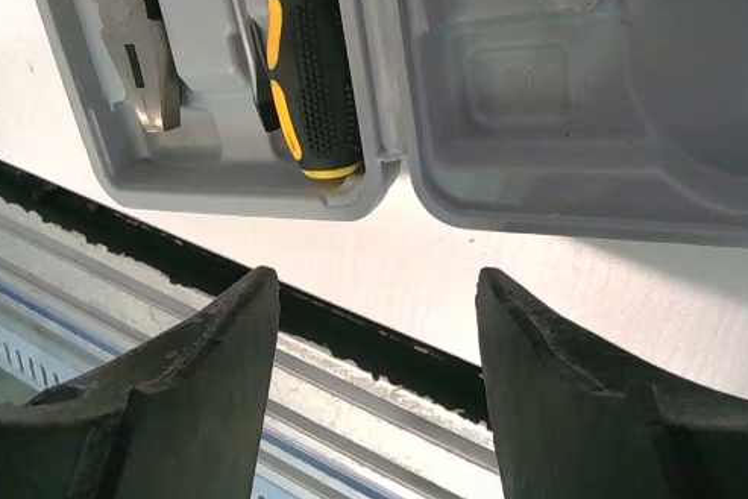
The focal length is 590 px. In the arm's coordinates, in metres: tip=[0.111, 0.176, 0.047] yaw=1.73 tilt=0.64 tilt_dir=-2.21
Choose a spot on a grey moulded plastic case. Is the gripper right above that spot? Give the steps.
Grey moulded plastic case: pixel (606, 38)
Where the gripper would land: (436, 213)
Gap right in the picture ≈ 0.041 m
Gap up in the picture ≈ 0.056 m
Picture right, in the arm's axes = (cos(yaw), sin(yaw)) = (cos(1.73), sin(1.73)) = (-0.159, 0.987)
Picture up, in the arm's axes = (-sin(yaw), cos(yaw)) = (-0.987, -0.159)
Move = gap right × picture right + gap up × picture up = 0.041 × (-0.159, 0.987) + 0.056 × (-0.987, -0.159) = (-0.062, 0.032) m
Target = tip + move = (0.111, 0.176) + (-0.062, 0.032) = (0.049, 0.208) m
Distance to move = √((-0.062)² + 0.032²) = 0.070 m
Lined up (within 0.02 m)? 0.070 ≥ 0.02, so no
